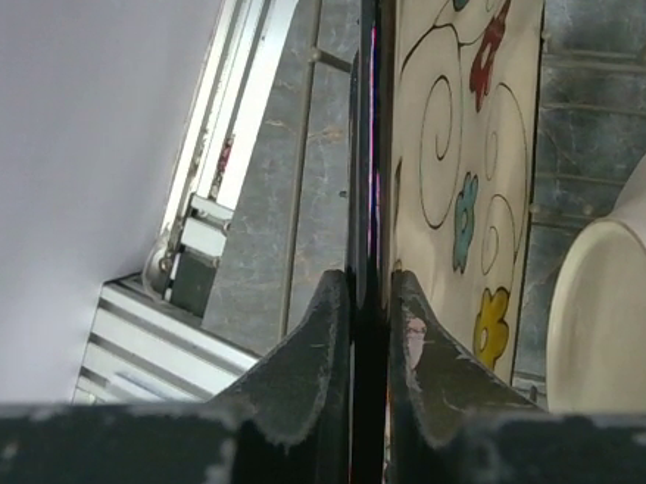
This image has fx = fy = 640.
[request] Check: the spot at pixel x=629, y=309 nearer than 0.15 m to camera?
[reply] No
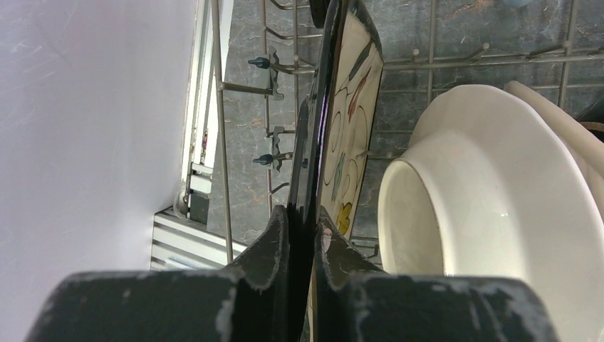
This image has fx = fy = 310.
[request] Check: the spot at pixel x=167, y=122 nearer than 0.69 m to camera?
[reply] Yes
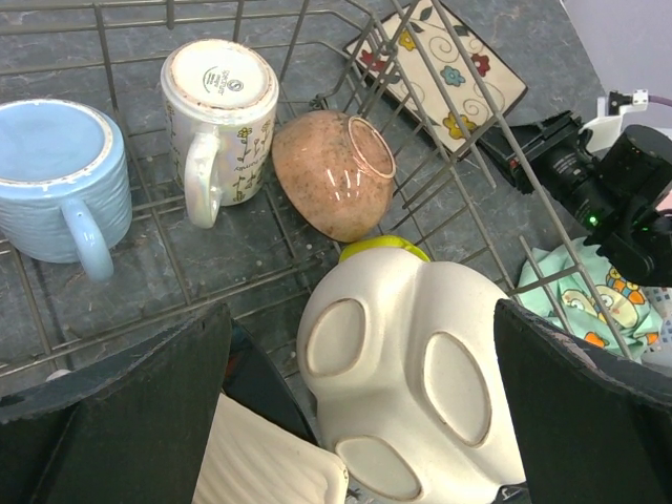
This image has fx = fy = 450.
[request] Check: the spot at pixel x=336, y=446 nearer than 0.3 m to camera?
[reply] No
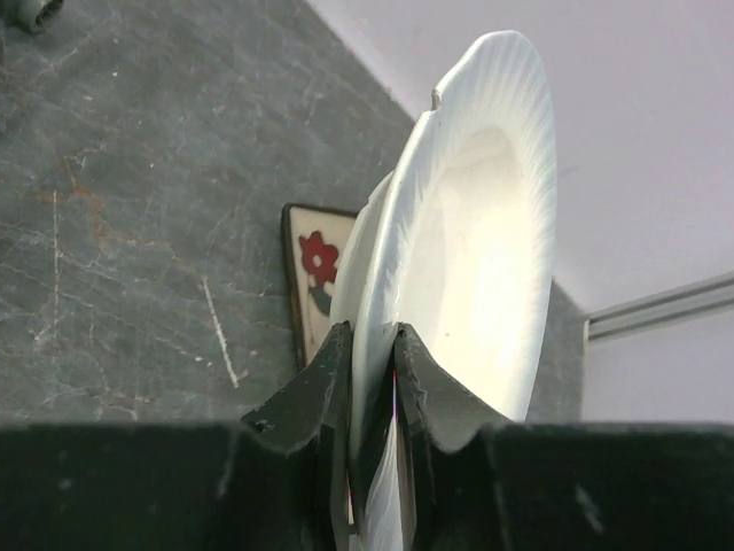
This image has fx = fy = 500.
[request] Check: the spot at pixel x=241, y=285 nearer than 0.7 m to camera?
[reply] Yes
